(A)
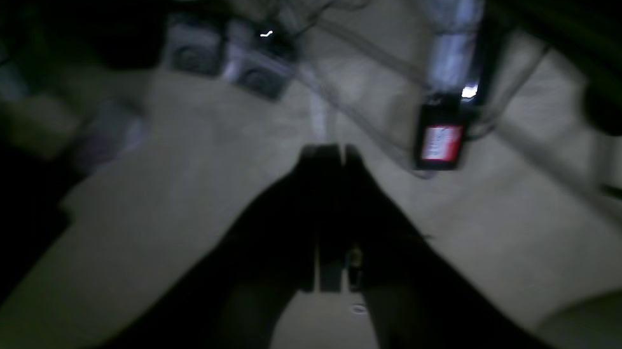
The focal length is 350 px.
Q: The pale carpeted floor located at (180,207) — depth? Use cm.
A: 88.2 centimetres
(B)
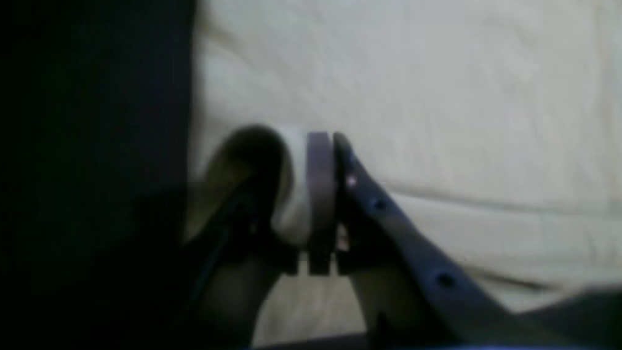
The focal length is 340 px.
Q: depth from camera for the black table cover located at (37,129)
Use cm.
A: 12.9 centimetres
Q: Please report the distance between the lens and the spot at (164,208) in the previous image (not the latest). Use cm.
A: 89.1 centimetres
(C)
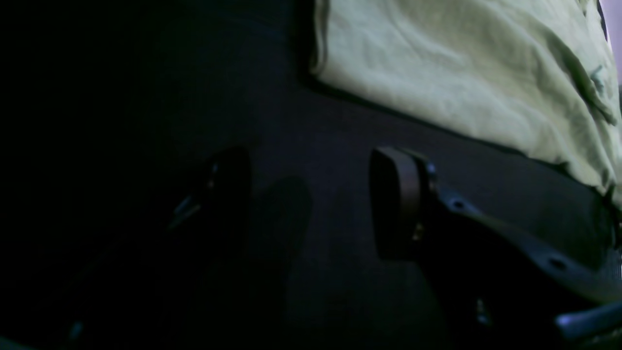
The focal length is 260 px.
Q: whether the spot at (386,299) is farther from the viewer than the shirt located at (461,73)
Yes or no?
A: no
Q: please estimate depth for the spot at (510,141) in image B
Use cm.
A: 26.2 centimetres
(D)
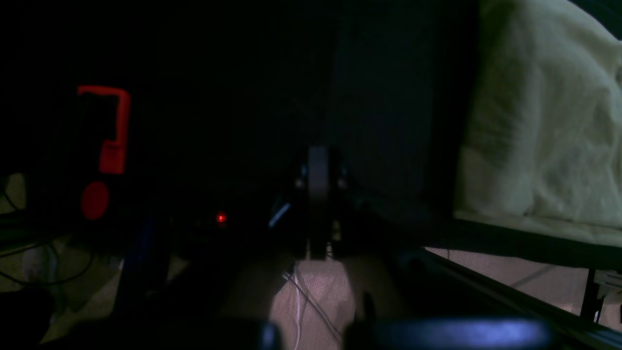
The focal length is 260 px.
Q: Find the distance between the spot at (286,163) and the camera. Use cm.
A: 18.9 centimetres
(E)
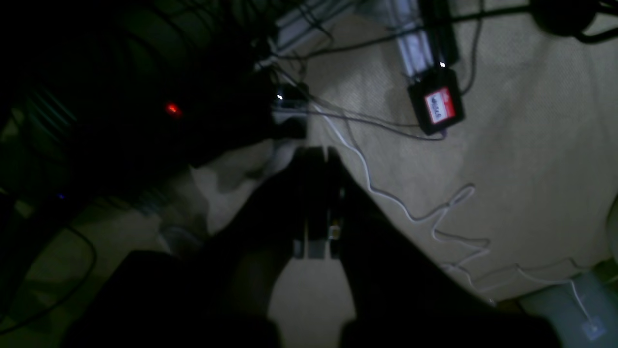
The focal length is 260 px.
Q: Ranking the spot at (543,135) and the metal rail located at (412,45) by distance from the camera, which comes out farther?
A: the spot at (543,135)
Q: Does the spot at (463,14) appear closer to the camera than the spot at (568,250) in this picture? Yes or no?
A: yes
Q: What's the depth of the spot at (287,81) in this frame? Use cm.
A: 61.0 centimetres
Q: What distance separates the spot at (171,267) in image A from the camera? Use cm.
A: 103.0 centimetres
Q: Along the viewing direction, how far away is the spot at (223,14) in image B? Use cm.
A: 16.6 centimetres
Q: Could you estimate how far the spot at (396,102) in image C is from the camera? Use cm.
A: 17.8 centimetres
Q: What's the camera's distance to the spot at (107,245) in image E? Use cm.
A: 79.4 centimetres
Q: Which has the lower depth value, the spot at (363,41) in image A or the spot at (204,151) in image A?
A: the spot at (363,41) in image A
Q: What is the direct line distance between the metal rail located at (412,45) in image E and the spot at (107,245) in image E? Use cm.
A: 99.9 centimetres
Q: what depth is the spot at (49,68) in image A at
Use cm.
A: 63.3 centimetres
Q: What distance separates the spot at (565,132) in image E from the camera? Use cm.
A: 70.2 centimetres
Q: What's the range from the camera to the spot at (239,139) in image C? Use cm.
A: 12.9 centimetres
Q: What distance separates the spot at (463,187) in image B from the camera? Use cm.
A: 23.4 centimetres
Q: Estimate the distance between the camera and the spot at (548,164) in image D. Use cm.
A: 20.2 centimetres
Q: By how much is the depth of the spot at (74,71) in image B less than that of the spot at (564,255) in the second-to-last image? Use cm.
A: 7.2 centimetres
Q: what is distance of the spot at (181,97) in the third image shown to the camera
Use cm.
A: 11.8 centimetres
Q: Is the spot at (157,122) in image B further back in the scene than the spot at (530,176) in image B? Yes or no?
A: no
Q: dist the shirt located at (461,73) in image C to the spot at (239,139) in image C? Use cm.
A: 19.7 centimetres
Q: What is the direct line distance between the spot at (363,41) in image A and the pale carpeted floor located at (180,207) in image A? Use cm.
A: 59.3 centimetres
